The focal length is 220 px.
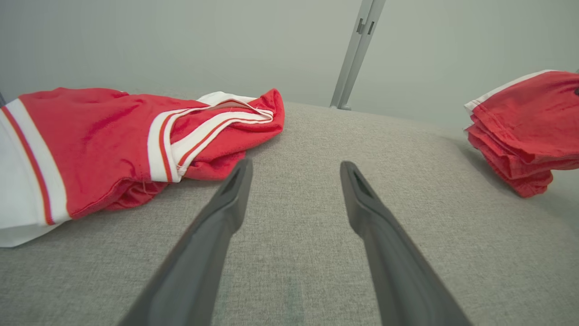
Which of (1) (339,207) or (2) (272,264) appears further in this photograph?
(1) (339,207)

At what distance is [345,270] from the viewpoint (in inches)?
6.31

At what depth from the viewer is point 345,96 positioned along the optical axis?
2.357 ft

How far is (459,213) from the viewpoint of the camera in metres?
0.227

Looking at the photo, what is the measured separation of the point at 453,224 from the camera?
0.700 ft

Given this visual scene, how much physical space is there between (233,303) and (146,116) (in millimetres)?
160

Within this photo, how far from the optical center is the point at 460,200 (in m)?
0.243

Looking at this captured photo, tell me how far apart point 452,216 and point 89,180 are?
1.027 feet

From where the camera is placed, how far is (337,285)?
0.498 ft

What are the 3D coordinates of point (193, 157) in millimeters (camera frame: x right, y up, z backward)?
(-76, -2, -176)

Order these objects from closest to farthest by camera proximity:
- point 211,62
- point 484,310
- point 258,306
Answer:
1. point 258,306
2. point 484,310
3. point 211,62

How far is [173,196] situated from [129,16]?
0.552 m

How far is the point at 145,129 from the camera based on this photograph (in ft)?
0.572

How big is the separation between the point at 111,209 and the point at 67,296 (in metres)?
0.056

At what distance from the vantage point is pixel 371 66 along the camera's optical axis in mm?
672

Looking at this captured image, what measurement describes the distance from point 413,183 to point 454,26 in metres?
0.661

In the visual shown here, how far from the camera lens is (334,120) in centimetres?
35.6

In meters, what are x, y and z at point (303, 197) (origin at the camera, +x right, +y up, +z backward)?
(0.014, -0.039, -0.205)

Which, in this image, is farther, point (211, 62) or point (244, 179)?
point (211, 62)

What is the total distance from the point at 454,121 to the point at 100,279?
1073mm

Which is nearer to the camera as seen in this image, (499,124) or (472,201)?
(472,201)

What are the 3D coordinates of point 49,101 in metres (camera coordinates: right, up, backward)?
(-0.186, 0.042, -0.162)

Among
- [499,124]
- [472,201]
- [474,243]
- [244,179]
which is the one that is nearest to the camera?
[244,179]
